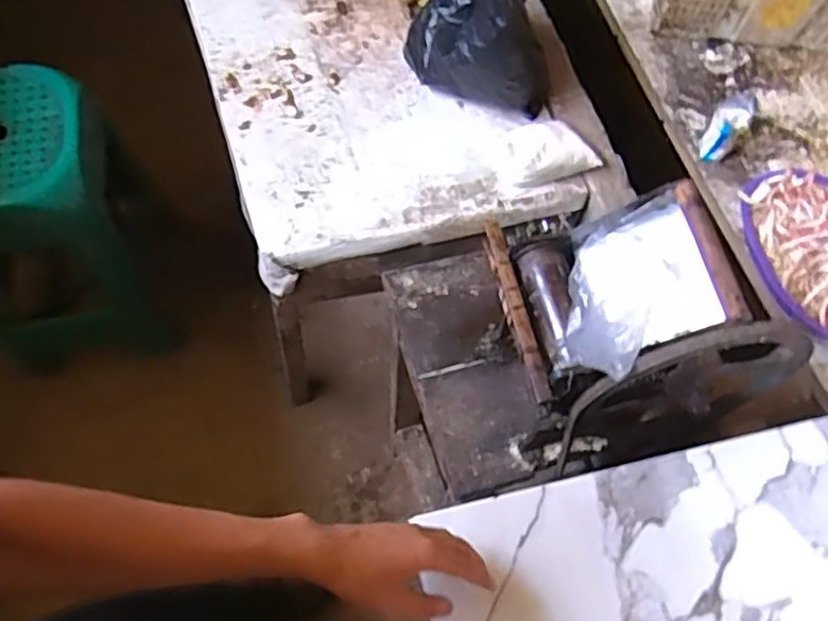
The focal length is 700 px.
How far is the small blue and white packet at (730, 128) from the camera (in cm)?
119.4
